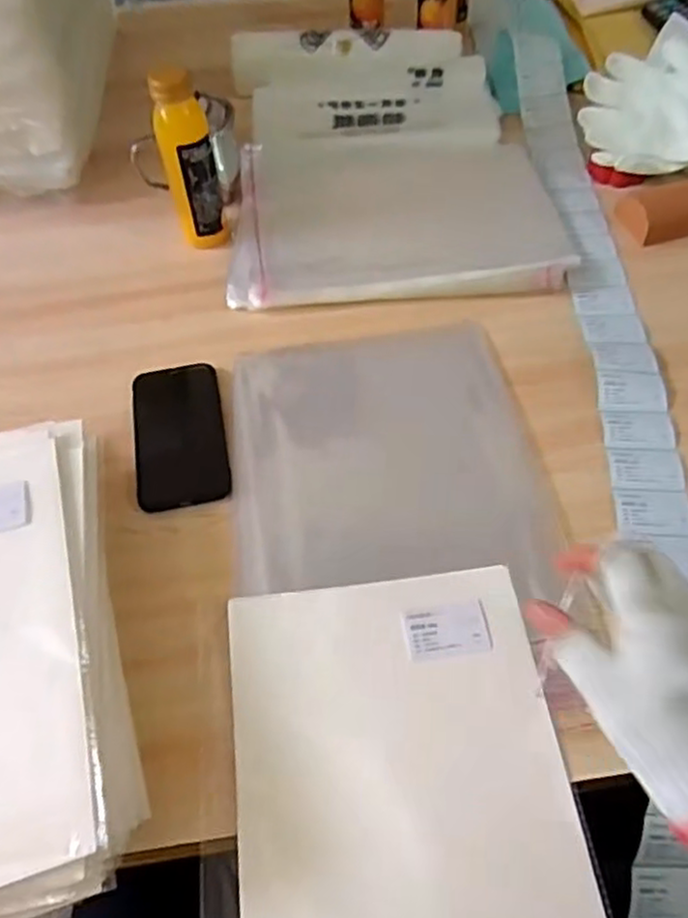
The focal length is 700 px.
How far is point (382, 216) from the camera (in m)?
0.80
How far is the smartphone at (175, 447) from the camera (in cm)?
64.5
